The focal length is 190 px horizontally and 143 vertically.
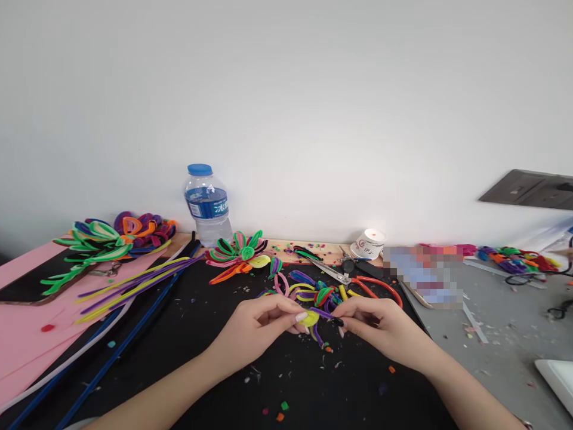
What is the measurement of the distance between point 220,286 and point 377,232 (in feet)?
1.122

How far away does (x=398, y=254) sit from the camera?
481 millimetres

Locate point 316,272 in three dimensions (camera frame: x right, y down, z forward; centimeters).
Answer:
(6.2, 15.3, 37.2)

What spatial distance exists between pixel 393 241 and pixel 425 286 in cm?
15.6

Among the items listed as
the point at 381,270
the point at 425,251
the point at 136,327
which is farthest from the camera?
the point at 425,251

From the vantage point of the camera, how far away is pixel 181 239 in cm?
44.7

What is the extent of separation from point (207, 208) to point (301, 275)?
229 millimetres

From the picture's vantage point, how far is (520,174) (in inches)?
11.03

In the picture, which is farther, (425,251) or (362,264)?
(425,251)

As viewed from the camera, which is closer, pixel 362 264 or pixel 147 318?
pixel 147 318

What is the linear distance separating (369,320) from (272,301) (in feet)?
0.437

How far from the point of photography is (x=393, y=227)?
49.1 centimetres

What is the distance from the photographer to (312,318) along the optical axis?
0.233 m

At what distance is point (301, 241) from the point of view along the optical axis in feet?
1.519

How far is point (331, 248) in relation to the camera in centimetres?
44.5

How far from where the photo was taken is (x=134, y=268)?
0.375m

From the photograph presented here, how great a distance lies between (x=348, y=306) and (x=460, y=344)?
0.219 metres

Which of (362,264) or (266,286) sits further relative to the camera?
(362,264)

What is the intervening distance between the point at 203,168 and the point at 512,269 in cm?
68.0

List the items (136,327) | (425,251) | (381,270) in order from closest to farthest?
(136,327) → (381,270) → (425,251)

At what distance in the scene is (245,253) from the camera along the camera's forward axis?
12.90 inches

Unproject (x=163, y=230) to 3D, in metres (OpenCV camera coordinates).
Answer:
(-0.246, 0.043, 0.416)

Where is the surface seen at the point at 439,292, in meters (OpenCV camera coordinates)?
(0.293, 0.199, 0.328)
